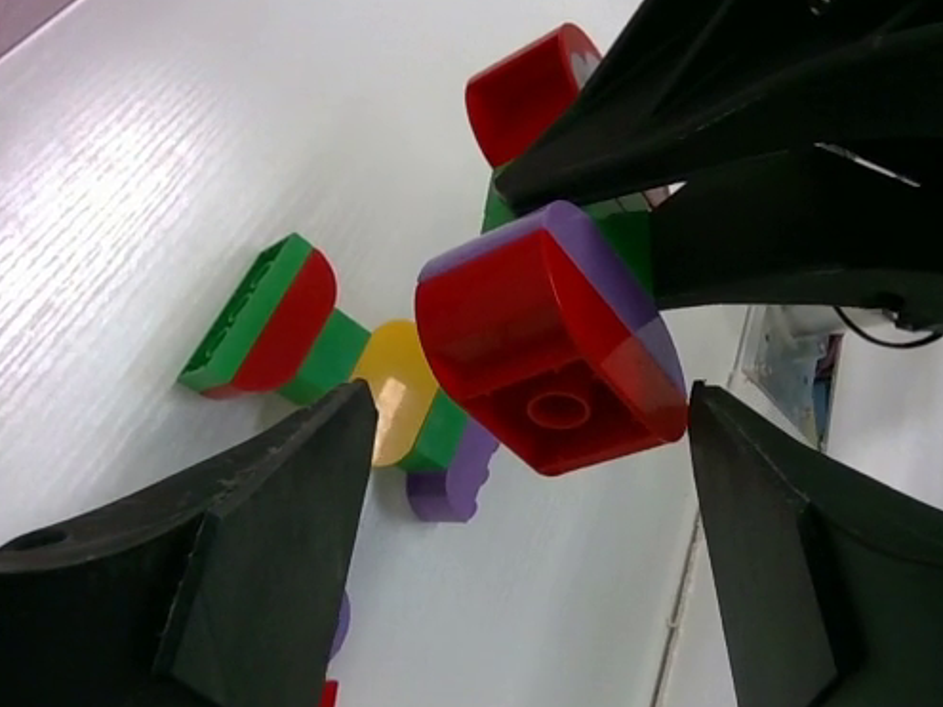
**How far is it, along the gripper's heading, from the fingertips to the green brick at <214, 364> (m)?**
0.070 m.

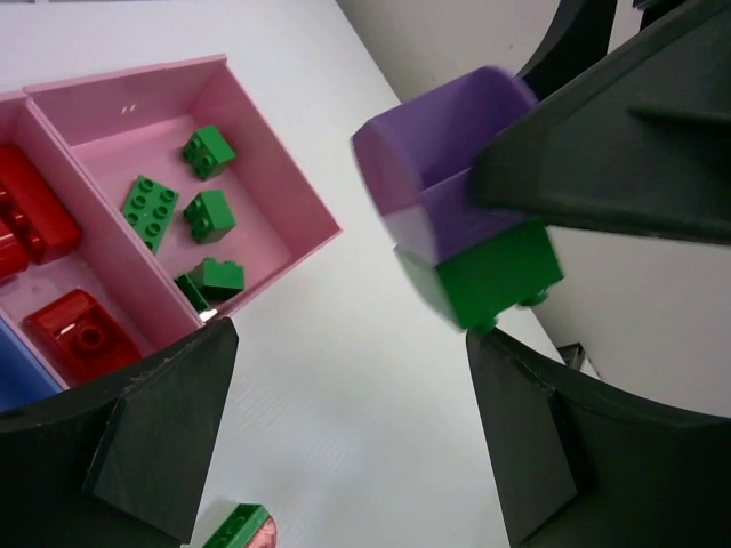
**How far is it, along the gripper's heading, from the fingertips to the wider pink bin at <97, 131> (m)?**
0.204 m.

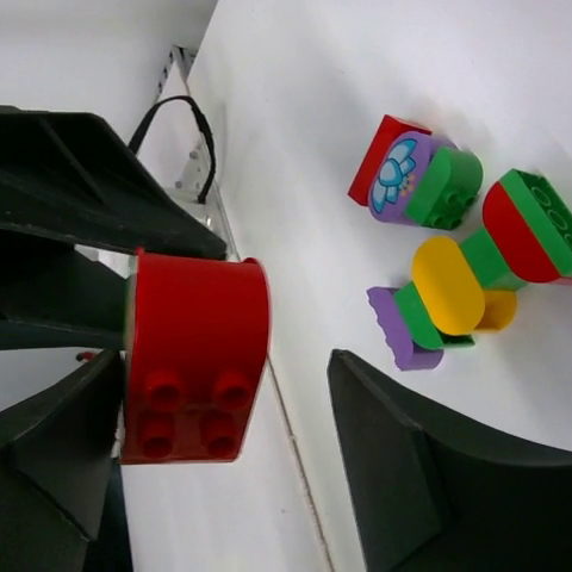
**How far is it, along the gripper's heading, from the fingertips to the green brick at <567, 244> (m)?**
0.081 m.

